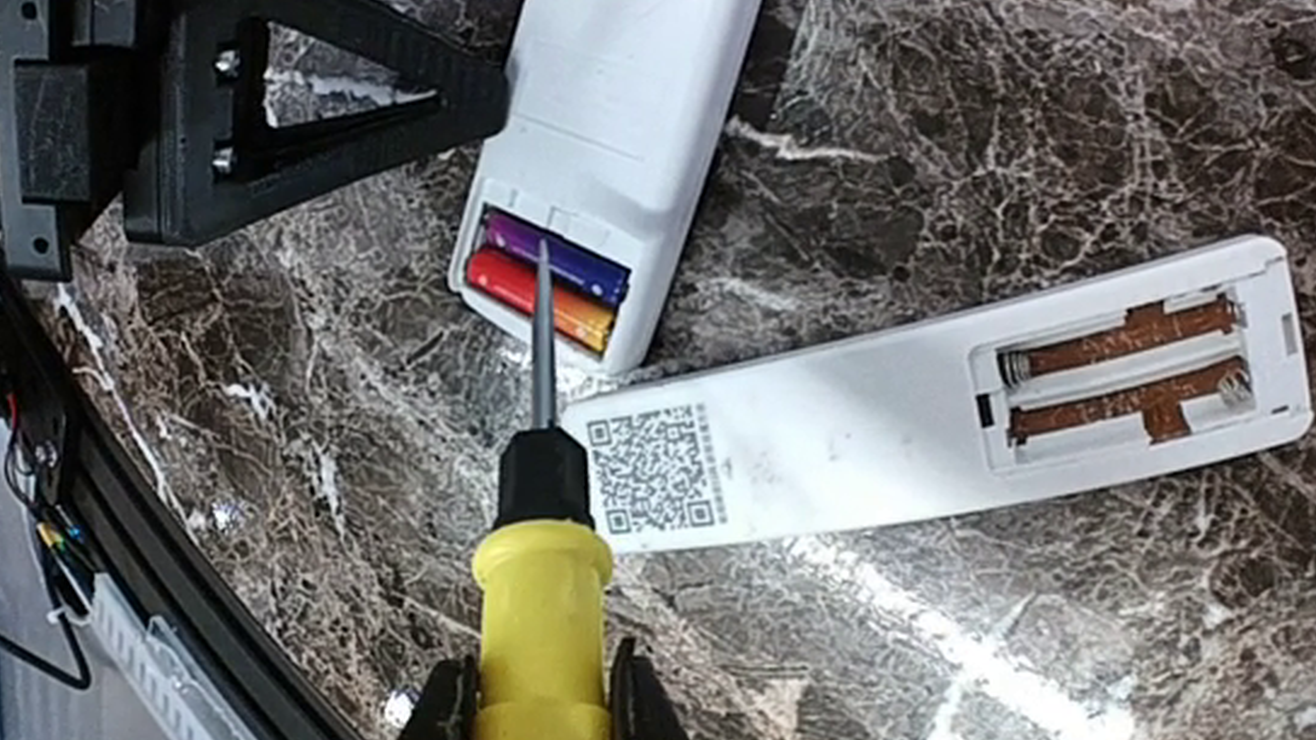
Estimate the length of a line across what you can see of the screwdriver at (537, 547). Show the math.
Real size ≈ 1.7 cm
Edges: (480, 547), (608, 547)
Size in the image = 608 - 480 = 128 px
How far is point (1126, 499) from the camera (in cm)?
12.9
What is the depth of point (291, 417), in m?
0.266
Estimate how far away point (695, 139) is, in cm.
16.5
